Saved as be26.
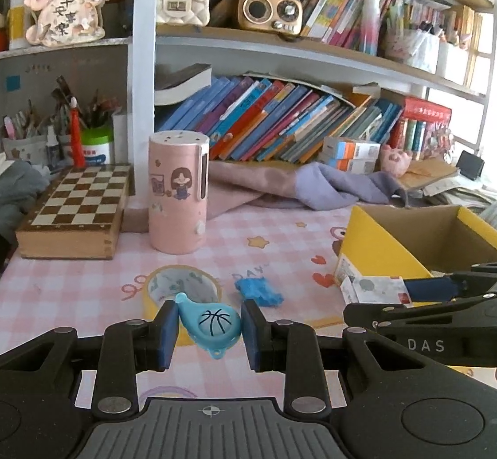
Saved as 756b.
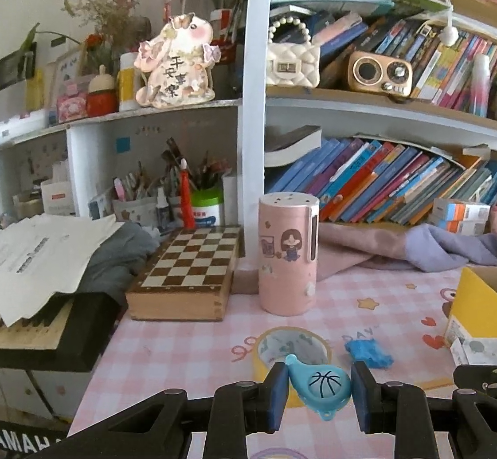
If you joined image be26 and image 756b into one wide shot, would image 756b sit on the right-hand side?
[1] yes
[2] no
2
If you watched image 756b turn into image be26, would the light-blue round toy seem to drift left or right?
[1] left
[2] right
1
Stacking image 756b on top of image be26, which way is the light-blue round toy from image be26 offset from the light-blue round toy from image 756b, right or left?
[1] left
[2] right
1
